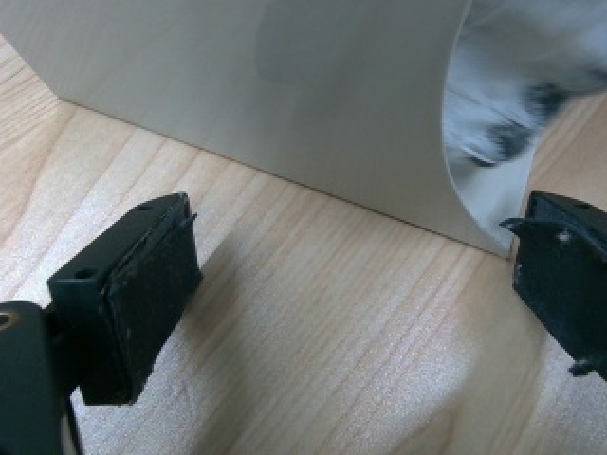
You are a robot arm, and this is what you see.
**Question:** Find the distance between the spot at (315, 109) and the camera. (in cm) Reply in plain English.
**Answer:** Approximately 7.3 cm.

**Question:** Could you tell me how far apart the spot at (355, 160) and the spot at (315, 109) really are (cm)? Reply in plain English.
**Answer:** 1.4 cm or so.

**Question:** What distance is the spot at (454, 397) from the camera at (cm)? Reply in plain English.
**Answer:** Roughly 8.8 cm from the viewpoint.

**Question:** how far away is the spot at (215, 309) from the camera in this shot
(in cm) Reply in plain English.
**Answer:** It's about 9.9 cm away.

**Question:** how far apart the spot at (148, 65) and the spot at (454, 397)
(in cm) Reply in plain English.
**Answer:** approx 9.5 cm

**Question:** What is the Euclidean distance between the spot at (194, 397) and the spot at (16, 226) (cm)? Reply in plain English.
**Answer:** Best guess: 6.6 cm.

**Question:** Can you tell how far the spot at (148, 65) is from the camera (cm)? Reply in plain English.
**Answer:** Looks like 8.4 cm.

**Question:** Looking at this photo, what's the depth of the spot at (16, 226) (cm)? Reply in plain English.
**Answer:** It's about 11.1 cm away.

